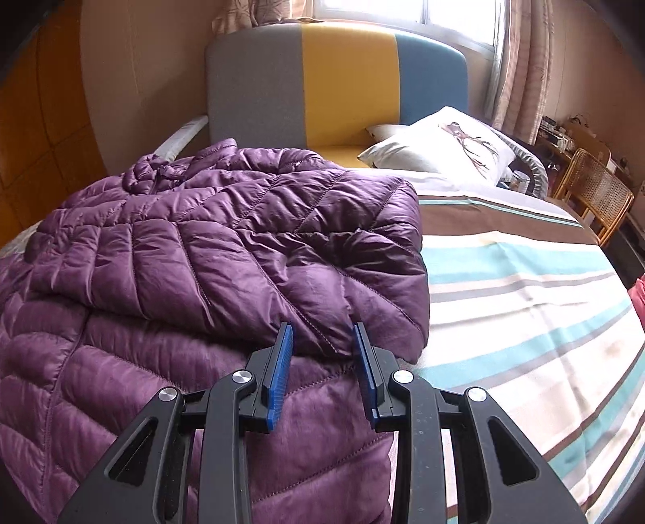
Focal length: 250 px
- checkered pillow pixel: Not found
- the point at (192, 110)/the point at (279, 241) farther from lens: point at (192, 110)
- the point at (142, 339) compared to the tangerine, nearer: Not in view
- nearest to cam (the point at (248, 256)|the white pillow): point at (248, 256)
